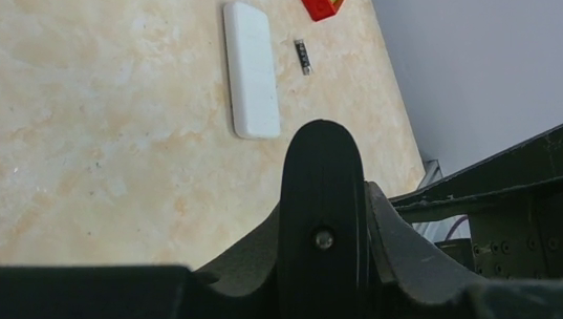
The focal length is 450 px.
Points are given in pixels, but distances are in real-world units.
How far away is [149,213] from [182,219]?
0.102 ft

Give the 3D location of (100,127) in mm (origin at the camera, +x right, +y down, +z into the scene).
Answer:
(-123, -23, 327)

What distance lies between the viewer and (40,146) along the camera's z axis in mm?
295

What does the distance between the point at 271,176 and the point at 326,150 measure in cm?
38.4

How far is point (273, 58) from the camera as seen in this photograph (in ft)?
1.525

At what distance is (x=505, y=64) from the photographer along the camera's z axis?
2.346 ft

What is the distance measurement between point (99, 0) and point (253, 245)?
301 mm

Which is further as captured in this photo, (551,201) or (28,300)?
(551,201)

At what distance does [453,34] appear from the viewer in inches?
29.14

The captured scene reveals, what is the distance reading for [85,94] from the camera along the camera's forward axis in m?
0.322

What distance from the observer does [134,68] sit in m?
0.356

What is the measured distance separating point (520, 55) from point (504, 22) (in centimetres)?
6.0

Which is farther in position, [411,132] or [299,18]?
[411,132]

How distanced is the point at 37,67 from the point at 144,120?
80mm

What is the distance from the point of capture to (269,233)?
108 mm

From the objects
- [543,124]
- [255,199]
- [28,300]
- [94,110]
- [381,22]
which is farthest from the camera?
[381,22]

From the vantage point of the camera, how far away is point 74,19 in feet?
1.059

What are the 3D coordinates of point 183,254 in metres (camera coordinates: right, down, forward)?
(-0.074, 0.073, 0.366)

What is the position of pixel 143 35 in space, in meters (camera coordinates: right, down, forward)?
(-0.108, -0.098, 0.366)

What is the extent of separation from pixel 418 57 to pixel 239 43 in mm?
465

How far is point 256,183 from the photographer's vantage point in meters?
0.445

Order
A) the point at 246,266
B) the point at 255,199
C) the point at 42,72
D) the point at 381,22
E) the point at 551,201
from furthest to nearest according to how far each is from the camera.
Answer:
the point at 381,22
the point at 255,199
the point at 42,72
the point at 551,201
the point at 246,266

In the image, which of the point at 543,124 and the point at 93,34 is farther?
the point at 543,124
